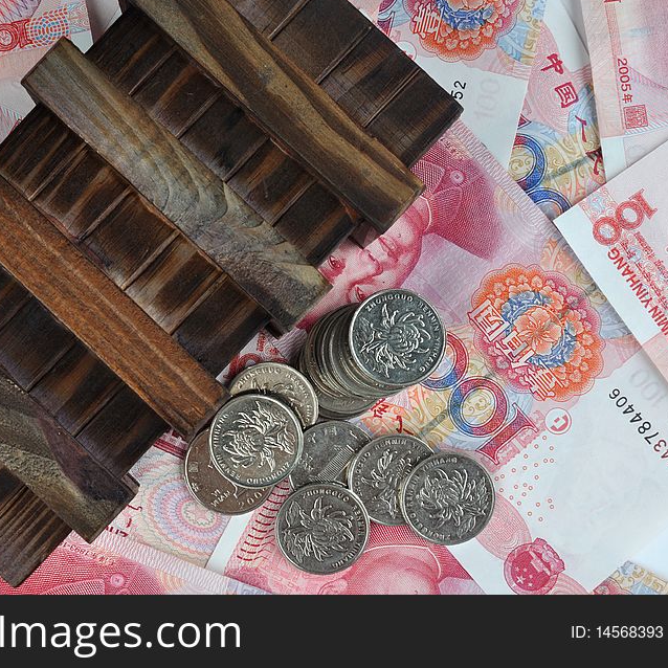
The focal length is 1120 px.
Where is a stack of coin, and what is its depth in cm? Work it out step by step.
Position in the image: (372, 351)
Opposite edges: (312, 384), (437, 314)
Size in the image = sqrt((437 - 312)**2 + (384 - 314)**2) = 143 px
Actual size ~ 3.7 cm
Distance from the camera = focal length * actual size / size in the image = 1120 * 3.7 / 143 = 29.0 cm
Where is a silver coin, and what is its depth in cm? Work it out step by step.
Position in the image: (397, 338)
Opposite edges: (364, 301), (429, 375)
Size in the image = sqrt((429 - 364)**2 + (375 - 301)**2) = 98 px
Actual size ~ 2.5 cm
Distance from the camera = focal length * actual size / size in the image = 1120 * 2.5 / 98 = 28.6 cm
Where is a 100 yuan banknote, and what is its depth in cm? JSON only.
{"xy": [61, 569], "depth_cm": 31.2}
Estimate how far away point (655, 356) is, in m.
0.315
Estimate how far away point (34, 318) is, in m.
0.243
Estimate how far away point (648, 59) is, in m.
0.315
